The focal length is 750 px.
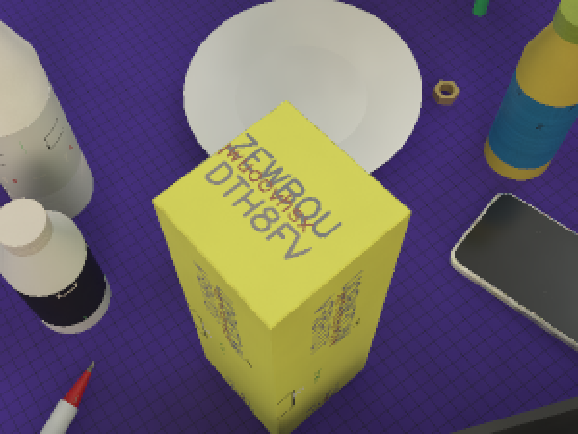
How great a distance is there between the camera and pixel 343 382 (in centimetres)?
46.6

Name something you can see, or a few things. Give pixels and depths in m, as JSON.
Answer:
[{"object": "box", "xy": [284, 263], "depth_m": 0.280}, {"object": "phone", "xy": [575, 290], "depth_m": 0.496}]

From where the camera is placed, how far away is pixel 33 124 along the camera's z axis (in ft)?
1.42

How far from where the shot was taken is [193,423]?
1.519 ft

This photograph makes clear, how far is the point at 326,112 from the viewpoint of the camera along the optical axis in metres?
0.56

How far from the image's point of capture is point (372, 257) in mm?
298

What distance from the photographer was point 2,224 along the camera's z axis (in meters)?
0.40
